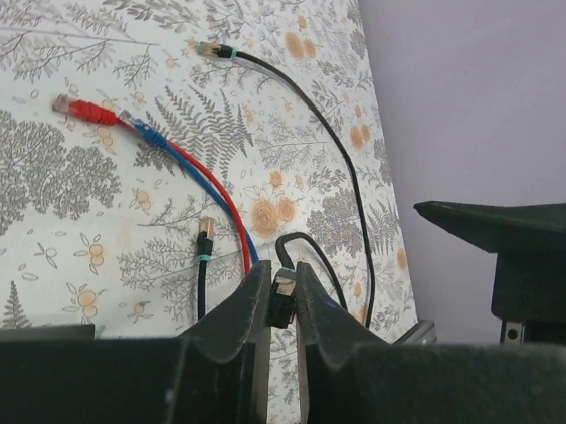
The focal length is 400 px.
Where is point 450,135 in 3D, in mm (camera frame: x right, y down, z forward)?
(303, -138, 710)

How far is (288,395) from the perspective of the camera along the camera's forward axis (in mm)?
432

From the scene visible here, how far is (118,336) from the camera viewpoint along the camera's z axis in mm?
303

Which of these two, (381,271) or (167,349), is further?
(381,271)

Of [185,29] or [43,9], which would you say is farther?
[185,29]

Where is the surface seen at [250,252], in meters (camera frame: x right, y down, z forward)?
(-0.034, 0.044, 0.420)

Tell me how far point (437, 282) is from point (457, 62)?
40.4 centimetres

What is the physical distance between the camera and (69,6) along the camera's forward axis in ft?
1.039

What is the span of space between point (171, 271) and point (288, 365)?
185mm

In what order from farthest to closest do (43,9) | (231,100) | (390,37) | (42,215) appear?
1. (390,37)
2. (231,100)
3. (43,9)
4. (42,215)

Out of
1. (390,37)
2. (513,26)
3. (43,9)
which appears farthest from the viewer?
(390,37)

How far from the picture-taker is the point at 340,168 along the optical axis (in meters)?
0.599

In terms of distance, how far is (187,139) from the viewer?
38.5cm

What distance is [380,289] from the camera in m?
0.635

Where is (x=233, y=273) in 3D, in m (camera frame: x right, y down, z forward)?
(-0.050, 0.063, 0.401)

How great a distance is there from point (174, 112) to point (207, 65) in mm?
78

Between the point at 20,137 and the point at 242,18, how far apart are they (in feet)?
1.004

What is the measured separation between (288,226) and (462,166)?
39.8 centimetres

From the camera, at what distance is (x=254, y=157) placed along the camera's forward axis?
45.6cm

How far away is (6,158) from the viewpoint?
0.264 metres

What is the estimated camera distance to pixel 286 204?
48.5 cm

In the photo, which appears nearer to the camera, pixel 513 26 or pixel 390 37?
pixel 513 26

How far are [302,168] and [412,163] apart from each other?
12.76 inches
